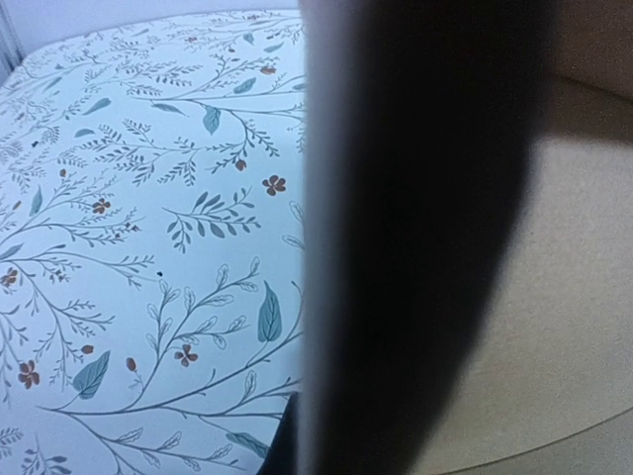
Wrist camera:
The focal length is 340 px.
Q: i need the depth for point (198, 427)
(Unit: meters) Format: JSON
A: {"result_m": 0.145}
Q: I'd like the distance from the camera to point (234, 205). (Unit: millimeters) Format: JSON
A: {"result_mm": 217}
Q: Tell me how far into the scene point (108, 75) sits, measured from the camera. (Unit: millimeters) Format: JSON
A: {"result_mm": 299}
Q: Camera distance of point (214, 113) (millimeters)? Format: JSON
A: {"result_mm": 266}
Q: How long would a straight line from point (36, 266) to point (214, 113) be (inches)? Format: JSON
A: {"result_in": 7.4}
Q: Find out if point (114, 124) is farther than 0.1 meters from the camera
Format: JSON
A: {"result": true}
